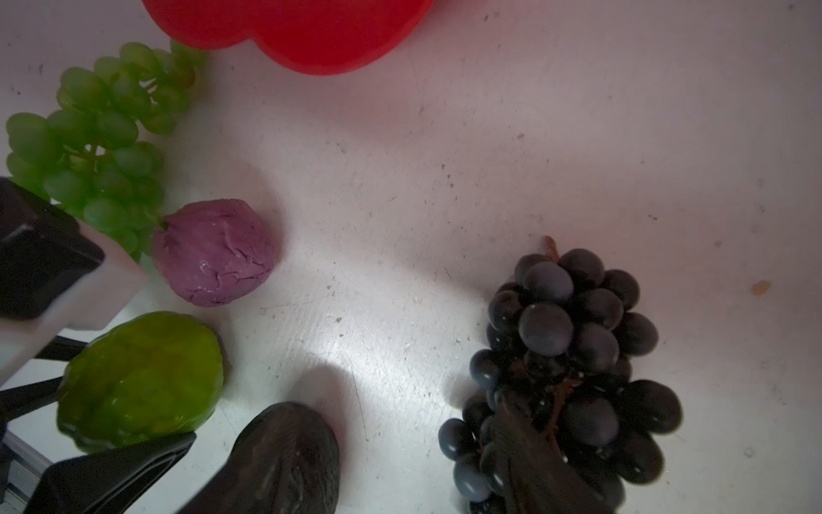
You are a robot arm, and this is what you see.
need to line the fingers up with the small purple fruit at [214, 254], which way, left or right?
left

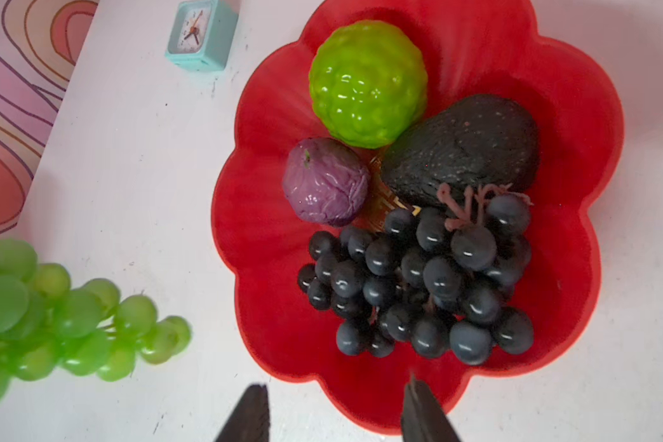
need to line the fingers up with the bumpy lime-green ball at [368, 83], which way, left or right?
right

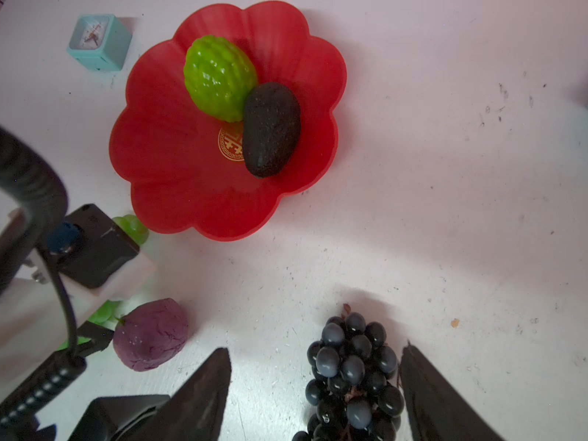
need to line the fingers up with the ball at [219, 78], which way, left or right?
left

